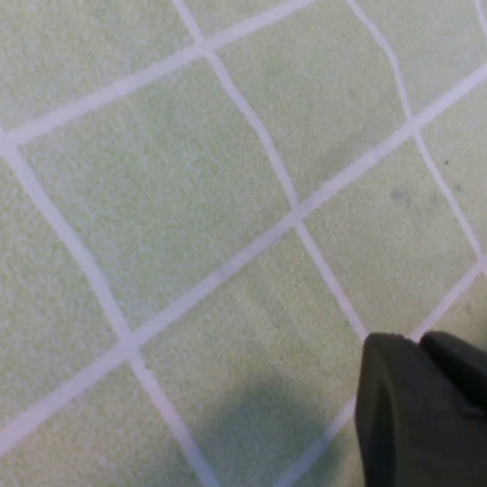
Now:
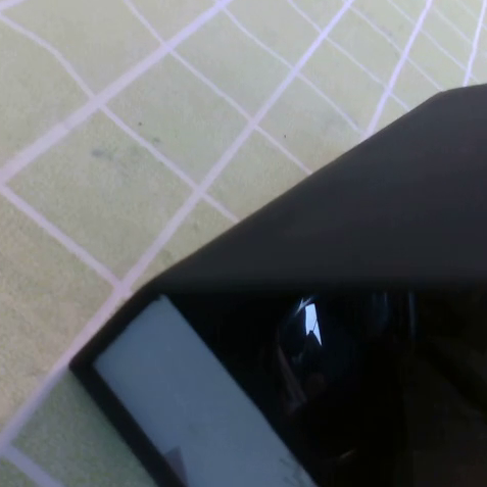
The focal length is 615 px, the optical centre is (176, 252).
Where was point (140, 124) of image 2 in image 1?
[447, 163]
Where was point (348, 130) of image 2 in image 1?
out of view
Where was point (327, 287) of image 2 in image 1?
moved
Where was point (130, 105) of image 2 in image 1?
[443, 136]
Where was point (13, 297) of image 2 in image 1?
[284, 363]
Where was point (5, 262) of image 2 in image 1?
[285, 319]
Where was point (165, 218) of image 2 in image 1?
[442, 292]
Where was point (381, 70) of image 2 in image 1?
out of view
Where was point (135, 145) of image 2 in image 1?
[435, 191]
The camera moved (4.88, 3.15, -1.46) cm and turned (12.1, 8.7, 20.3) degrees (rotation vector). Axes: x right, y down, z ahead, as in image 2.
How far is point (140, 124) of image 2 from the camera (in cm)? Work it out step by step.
In image 1: (447, 163)
Lens distortion: small
Without the rotation = (447, 163) rotated by (-12.1, -8.7, -20.3) degrees = (317, 226)
Disparity in x = 317 − 140 = 177 px
Pixels from centre = 317 − 176 = 141 px
Depth = (focal length × move right − pixels from centre × move ahead) / disparity = (615 × 4.88 − 141 × (-1.46)) / 177 = (3001.2 − (-205.86)) / 177 = 3207.06 / 177 = 18.1 cm
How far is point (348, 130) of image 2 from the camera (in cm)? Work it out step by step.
In image 1: out of view, so can't triangulate
Depth ≈ 24.4 cm
